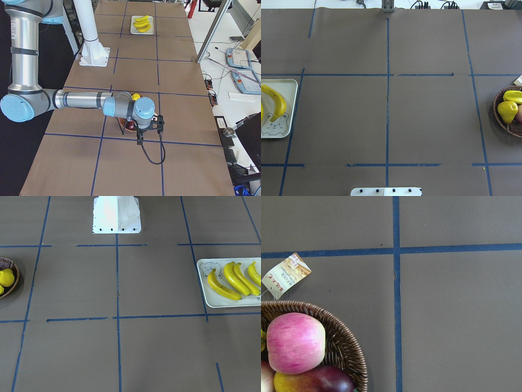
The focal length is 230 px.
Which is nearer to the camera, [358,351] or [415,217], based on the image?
[358,351]

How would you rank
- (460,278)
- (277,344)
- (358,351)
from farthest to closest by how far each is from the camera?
1. (460,278)
2. (358,351)
3. (277,344)

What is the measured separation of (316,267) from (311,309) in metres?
0.08

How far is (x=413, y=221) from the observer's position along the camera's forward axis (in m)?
0.35

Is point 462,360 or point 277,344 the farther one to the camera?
point 462,360

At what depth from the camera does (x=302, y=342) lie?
0.29 meters

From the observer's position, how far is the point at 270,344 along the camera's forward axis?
286 millimetres

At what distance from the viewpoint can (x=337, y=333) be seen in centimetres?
34.3

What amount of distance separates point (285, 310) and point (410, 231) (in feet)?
0.74

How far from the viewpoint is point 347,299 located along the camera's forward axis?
364 millimetres

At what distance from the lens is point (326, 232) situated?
0.37 meters

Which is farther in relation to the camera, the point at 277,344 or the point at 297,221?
the point at 297,221

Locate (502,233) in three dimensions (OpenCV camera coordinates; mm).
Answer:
(169, -92, 337)

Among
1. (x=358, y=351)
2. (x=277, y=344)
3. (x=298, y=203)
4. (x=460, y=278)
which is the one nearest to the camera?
(x=277, y=344)

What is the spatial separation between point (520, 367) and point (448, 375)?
11.1 cm

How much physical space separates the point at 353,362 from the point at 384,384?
6.6 cm

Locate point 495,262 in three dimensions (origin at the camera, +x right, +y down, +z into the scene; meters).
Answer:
(0.159, -0.047, 0.338)

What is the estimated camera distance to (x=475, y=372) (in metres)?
0.34

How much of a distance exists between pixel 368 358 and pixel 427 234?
0.22 metres

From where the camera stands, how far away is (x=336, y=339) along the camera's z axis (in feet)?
1.16

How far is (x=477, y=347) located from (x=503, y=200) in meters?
0.23

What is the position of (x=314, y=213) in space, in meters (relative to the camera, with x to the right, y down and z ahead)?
(-0.123, -0.129, 0.369)

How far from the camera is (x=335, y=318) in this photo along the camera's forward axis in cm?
32.1
